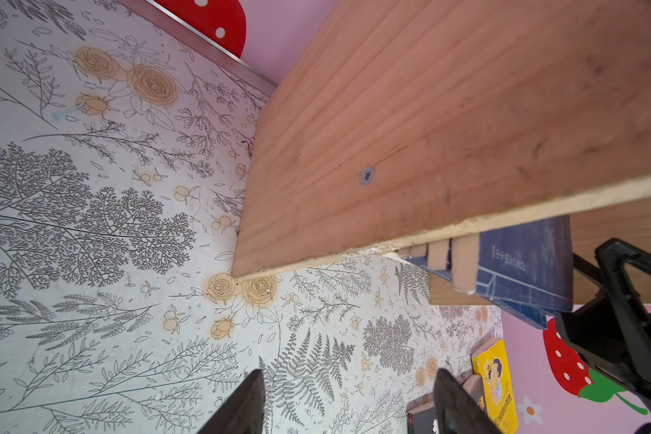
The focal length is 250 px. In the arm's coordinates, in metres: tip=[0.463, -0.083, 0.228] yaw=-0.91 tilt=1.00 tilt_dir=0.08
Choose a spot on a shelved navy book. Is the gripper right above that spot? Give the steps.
Shelved navy book: at (526, 253)
Going straight down, the gripper lands at: (211, 344)
Gap right in the image ~ 0.083 m
Gap up in the image ~ 0.050 m
Image right, in the arm's axes = (cos(yaw), sin(yaw)) = (cos(-0.91), sin(-0.91)) = (0.614, -0.790)
Image up, in the arm's axes = (-sin(yaw), cos(yaw)) = (0.790, 0.614)
Move = gap right * image right + gap up * image up = 0.083 * (0.614, -0.790) + 0.050 * (0.790, 0.614) = (0.090, -0.035) m
Target = tip + move = (0.463, -0.083) + (0.090, -0.035) = (0.553, -0.118) m
Distance to move = sqrt(0.090**2 + (-0.035)**2) = 0.097 m
Lined up (within 0.02 m)? 0.097 >= 0.02, so no
